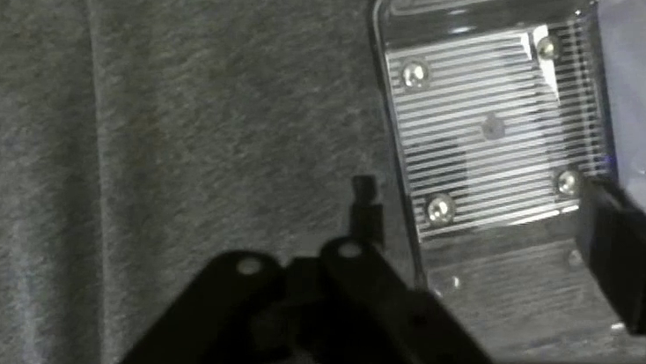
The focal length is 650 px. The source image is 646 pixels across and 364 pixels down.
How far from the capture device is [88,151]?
0.24 meters

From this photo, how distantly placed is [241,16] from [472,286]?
133mm

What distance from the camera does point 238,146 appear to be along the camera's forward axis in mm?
239

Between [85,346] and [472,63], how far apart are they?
0.17m

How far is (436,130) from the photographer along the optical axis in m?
0.24

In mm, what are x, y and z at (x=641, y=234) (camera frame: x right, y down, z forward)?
(69, 11, 135)

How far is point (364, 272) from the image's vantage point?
0.12 m

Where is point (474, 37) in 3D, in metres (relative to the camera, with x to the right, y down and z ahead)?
(0.057, -0.054, 0.235)

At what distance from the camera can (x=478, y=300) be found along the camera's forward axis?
0.25 meters

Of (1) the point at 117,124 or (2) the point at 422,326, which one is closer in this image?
(2) the point at 422,326

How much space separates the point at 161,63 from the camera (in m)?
0.23

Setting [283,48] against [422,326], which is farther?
[283,48]

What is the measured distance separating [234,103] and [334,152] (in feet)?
0.13

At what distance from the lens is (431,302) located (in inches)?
3.96

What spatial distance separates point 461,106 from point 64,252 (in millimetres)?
153

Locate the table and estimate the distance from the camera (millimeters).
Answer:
[231,47], 234 millimeters

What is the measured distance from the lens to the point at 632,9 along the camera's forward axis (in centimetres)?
23.0

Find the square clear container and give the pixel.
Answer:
[490, 130]
